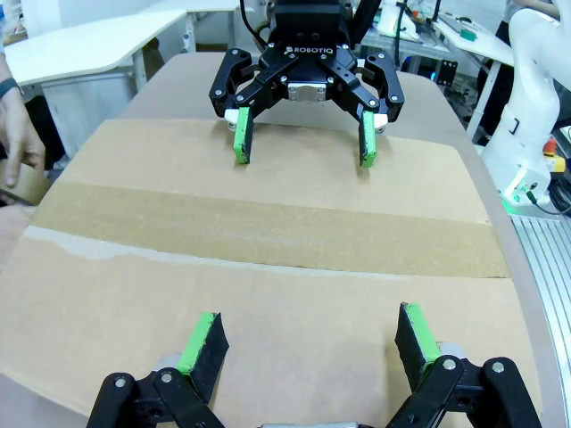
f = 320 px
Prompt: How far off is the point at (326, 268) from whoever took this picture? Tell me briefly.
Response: Roughly 18.8 cm from the viewpoint.

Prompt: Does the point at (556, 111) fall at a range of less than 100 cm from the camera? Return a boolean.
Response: True

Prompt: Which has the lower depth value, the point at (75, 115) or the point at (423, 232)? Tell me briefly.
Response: The point at (423, 232) sits closer.

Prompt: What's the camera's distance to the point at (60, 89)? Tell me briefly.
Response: 126.6 cm.

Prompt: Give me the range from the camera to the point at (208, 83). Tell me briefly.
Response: 53.6 cm, roughly.

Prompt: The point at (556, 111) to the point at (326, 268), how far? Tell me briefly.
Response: Just about 61.5 cm.

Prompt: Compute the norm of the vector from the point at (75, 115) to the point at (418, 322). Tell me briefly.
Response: Estimated: 191.8 cm.

